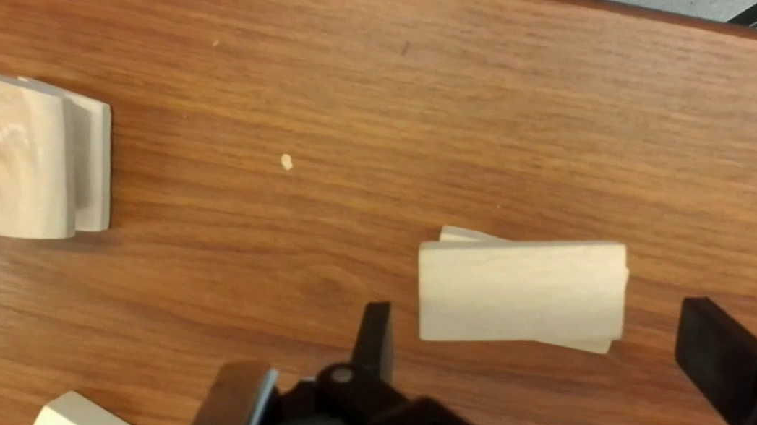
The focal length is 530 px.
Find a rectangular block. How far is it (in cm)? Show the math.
Position in the image: (523, 290)
Edges: (419, 291), (623, 290)
Apparent span = √((623 - 419)² + (291 - 290)²) = 204 px
True span ≈ 6.7 cm
Depth = focal length · true span / apparent span = 530 · 6.7 / 204 = 17.4 cm
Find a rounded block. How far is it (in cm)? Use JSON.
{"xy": [25, 158], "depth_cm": 17.8}
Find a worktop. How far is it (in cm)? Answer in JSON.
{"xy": [238, 108], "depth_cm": 20.0}
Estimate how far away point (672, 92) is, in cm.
19.2
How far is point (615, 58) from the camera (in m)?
0.191
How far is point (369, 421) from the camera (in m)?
0.094
